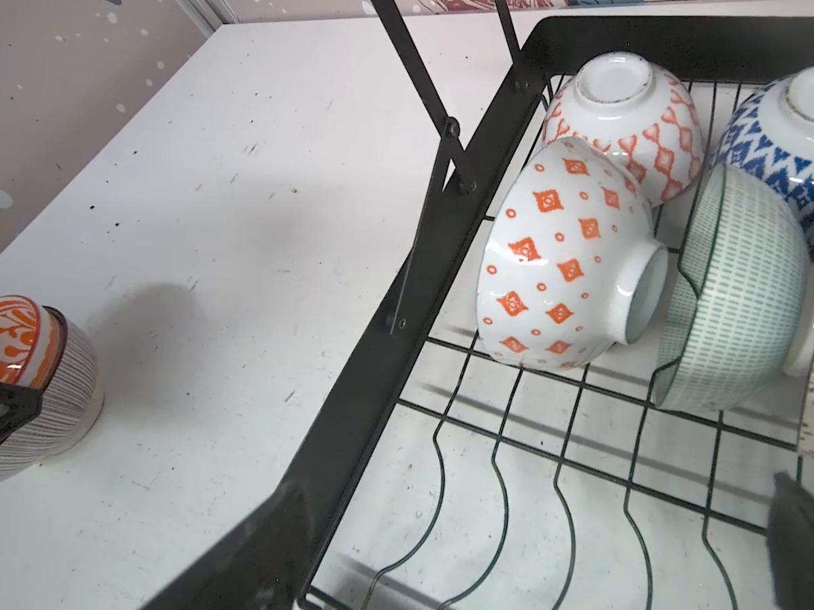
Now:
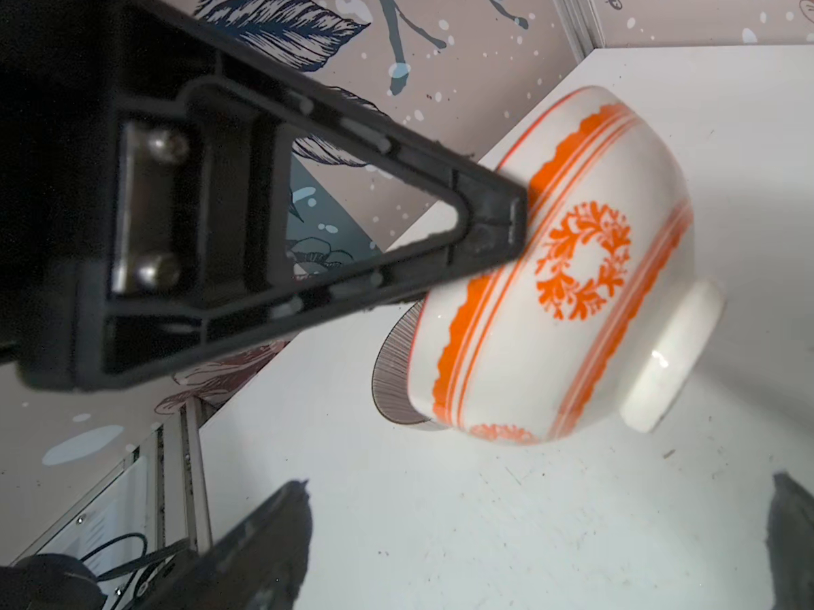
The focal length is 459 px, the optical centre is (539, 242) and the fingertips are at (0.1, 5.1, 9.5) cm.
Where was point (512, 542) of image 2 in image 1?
[141, 544]
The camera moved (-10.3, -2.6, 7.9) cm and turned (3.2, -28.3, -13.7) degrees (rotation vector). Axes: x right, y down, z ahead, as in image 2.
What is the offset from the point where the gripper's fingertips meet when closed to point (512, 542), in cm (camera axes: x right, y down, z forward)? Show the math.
In image 1: (141, 544)
Lens distortion: small
Without the rotation = (141, 544) rotated by (-3.2, 28.3, 13.7) degrees = (385, 442)
Parallax in x = 385 - 512 = -127 px
Pixels from centre = 385 - 539 = -154 px
Depth = (focal length * move right - pixels from centre * move ahead) / parallax = (459 * (-10.3) - (-154) * 7.9) / (-127) = (-4727.7 - (-1216.6)) / (-127) = -3511.1 / (-127) = 27.6 cm
Right of the camera: about -1.7 cm
Down from the camera: about 16.9 cm
From the fingertips = (right, down, depth) - fingertips = (-1.7, 16.9, 27.6) - (0.1, 5.1, 9.5) = (-1.8, 11.8, 18.1) cm
Would closing now pinch that exact spot? no
